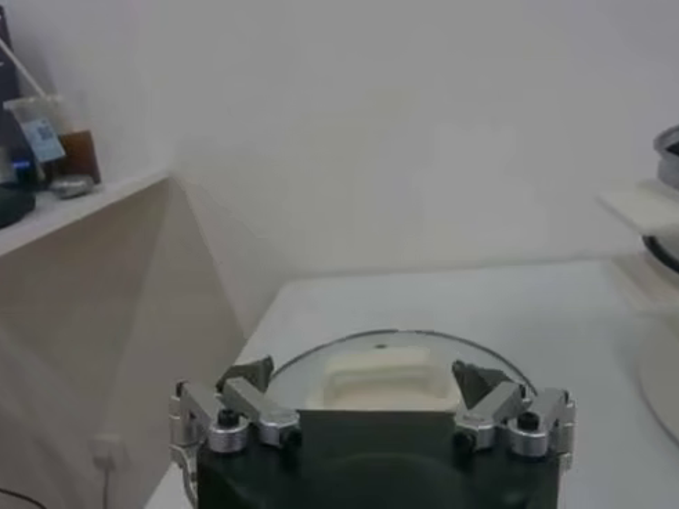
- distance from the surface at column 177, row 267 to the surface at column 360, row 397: 510 millimetres
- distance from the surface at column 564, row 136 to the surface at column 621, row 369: 320 millimetres
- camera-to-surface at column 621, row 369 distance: 421 millimetres
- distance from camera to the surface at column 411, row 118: 627 millimetres
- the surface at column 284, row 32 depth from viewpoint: 620 millimetres
